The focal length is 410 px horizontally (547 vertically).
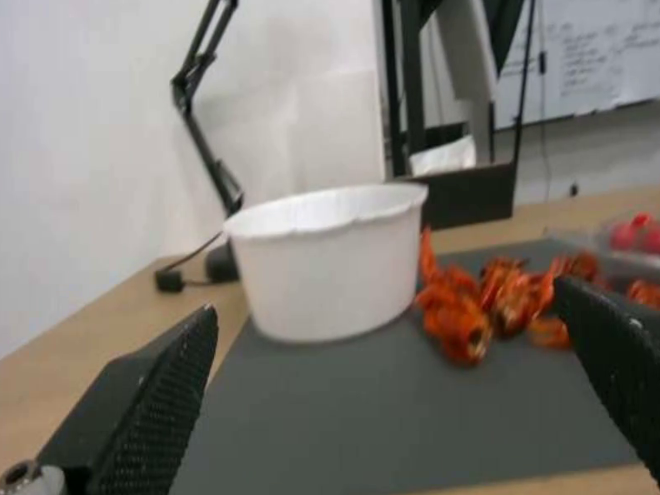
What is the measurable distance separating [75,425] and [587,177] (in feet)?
10.386

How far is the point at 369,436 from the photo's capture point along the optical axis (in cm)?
25.6

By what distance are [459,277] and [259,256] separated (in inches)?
7.87

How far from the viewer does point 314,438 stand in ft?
0.864

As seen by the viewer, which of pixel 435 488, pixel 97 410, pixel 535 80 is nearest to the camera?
pixel 97 410

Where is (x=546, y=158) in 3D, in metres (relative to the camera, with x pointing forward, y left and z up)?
(2.673, -1.461, 0.448)

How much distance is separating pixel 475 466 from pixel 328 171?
0.597 meters

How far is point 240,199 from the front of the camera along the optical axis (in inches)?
27.48

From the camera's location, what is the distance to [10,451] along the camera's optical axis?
12.33 inches

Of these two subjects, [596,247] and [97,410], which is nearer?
[97,410]

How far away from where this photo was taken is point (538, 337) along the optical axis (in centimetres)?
31.4

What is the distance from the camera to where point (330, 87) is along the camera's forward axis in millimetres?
752

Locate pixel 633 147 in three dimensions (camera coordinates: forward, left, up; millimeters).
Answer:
(2575, -2004, 494)

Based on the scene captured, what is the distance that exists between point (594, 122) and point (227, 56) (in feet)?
8.707

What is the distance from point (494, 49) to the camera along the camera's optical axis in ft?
4.166

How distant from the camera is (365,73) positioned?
74.3 cm

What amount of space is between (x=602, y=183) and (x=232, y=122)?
275.6 centimetres

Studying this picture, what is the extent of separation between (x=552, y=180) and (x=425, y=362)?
9.230 ft

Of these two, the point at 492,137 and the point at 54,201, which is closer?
the point at 54,201

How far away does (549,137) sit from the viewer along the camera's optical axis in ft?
8.648

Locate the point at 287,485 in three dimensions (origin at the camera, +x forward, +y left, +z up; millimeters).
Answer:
(231, 24, -103)

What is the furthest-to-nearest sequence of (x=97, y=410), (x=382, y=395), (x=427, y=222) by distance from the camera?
(x=427, y=222) > (x=382, y=395) > (x=97, y=410)

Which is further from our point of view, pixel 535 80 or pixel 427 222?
pixel 535 80
